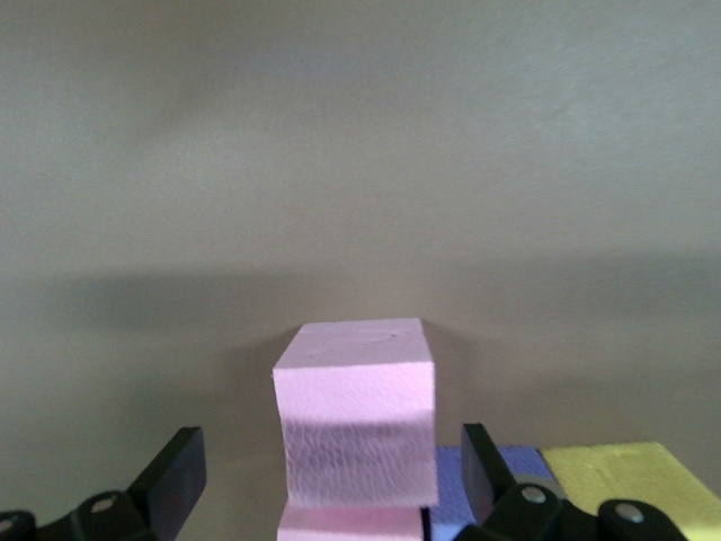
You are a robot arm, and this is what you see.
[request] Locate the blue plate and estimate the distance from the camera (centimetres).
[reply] This image doesn't seem to have a blue plate in it.
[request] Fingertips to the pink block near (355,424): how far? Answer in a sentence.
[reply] Measured from the fingertips, the pink block near (355,424) is 1.0 centimetres away.
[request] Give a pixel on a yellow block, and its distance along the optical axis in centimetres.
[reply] (630,479), 19.7 centimetres
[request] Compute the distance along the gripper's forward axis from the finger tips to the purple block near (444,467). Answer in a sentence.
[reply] To be level with the purple block near (444,467), the gripper must still advance 4.1 centimetres.
